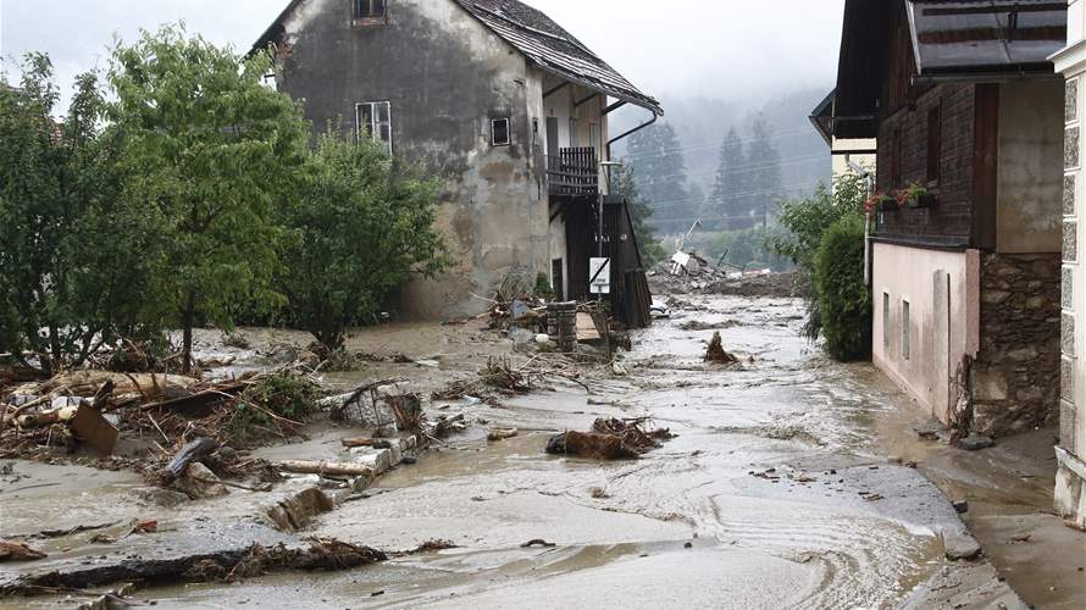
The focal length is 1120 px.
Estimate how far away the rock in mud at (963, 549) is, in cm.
835.2
